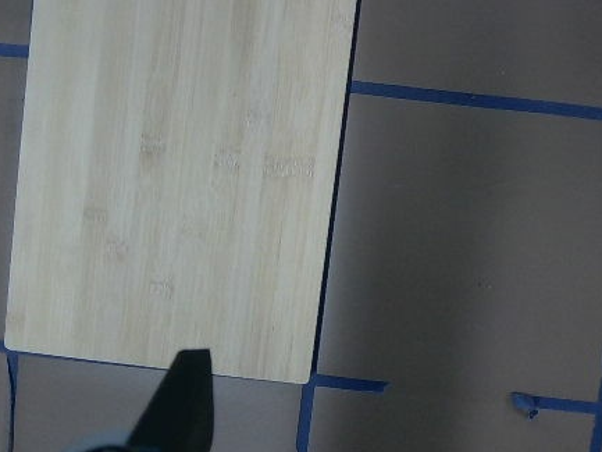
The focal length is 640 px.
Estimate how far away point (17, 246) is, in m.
0.511
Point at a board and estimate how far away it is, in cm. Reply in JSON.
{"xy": [189, 64], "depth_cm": 49.9}
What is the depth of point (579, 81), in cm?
50.3
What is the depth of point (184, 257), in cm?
51.2
